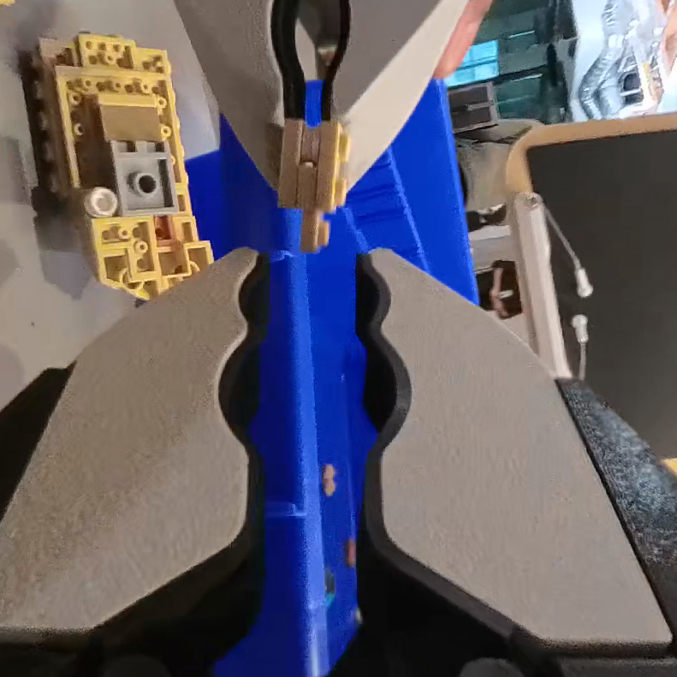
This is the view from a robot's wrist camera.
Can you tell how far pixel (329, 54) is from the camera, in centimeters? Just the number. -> 58.6
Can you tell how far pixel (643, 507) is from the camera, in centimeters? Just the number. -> 8.0
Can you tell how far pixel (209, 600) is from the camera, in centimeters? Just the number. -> 7.1
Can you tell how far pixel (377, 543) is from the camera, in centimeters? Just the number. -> 7.4
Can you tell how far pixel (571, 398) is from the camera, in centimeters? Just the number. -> 9.4
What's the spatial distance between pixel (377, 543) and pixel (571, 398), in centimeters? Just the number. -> 3.7
